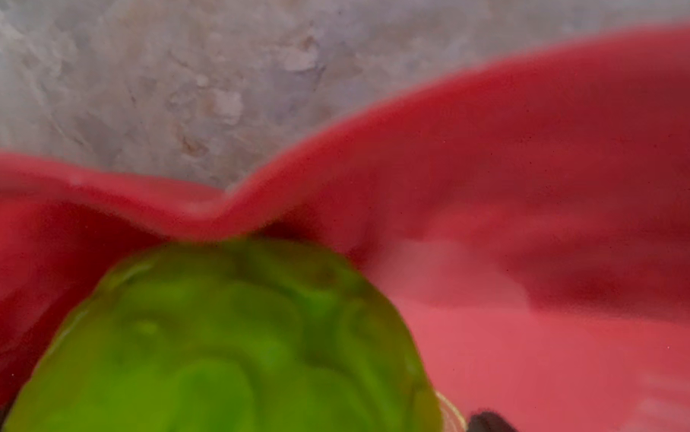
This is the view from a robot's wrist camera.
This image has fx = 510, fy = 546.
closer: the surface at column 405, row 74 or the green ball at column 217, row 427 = the green ball at column 217, row 427
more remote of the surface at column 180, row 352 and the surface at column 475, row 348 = the surface at column 475, row 348
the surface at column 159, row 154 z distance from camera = 9.8 cm
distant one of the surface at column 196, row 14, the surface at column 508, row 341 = the surface at column 508, row 341
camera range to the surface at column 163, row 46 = 8.4 cm
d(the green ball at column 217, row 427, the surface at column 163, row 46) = 5.9 cm
